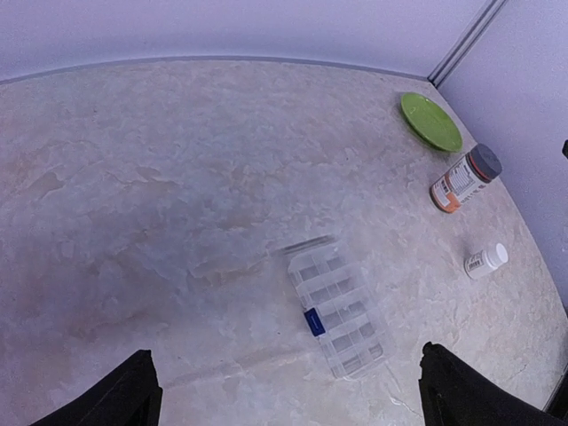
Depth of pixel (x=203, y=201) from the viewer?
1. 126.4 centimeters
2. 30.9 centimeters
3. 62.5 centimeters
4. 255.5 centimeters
2.
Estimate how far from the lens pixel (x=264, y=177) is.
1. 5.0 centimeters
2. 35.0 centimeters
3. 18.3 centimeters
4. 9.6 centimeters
2.
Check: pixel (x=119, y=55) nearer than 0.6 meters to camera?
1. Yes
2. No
1.
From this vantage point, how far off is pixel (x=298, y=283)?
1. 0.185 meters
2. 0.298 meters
2.
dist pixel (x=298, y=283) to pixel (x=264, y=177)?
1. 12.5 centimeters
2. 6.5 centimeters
1.
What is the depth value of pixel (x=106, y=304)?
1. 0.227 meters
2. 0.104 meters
1.
